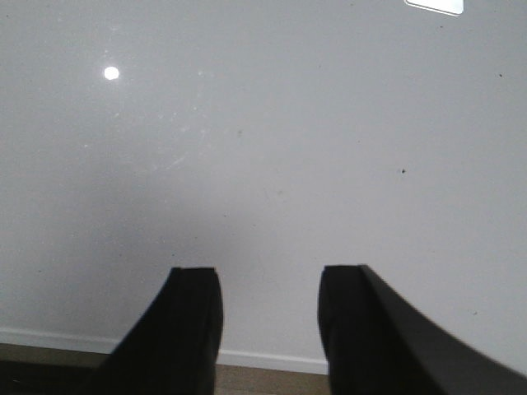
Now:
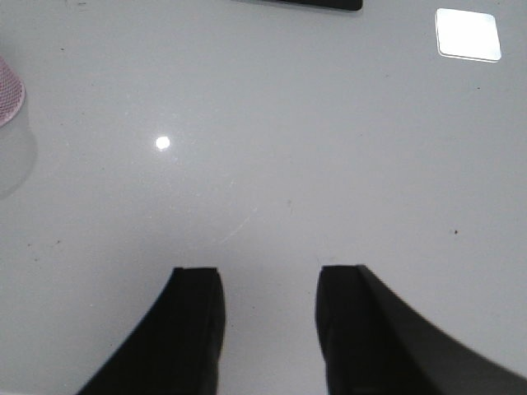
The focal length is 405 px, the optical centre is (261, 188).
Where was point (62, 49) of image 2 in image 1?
out of view
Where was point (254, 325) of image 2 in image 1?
[196, 255]
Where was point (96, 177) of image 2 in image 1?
[24, 90]
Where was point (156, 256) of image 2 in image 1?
[93, 181]
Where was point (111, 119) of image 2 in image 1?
[42, 25]
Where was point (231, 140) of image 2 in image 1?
[181, 60]
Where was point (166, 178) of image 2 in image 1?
[106, 96]
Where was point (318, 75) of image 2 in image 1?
out of view
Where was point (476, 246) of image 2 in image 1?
[421, 186]
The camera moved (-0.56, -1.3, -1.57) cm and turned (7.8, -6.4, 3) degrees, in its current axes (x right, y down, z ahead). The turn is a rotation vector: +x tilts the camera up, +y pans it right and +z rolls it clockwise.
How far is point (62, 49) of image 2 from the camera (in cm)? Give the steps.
In image 1: out of view, so can't triangulate
Estimated depth ≈ 43.3 cm
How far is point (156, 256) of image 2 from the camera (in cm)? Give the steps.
In image 1: (93, 181)
Lens distortion: small
Without the rotation = (93, 181) rotated by (-7.8, 6.4, -3) degrees = (144, 243)
Disparity in y = 243 - 256 = -13 px
Pixels from centre = 243 - 188 = 55 px
Depth = (focal length * move down - pixels from centre * move ahead) / disparity = (405 * (-1.3) - 55 * (-1.57)) / (-13) = (-526.5 - (-86.35)) / (-13) = -440.15 / (-13) = 33.9 cm
